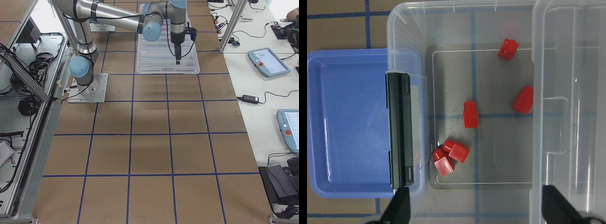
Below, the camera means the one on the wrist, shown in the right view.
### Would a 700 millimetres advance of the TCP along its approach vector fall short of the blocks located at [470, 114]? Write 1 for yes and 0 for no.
0

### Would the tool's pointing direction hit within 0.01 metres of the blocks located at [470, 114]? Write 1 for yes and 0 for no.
0

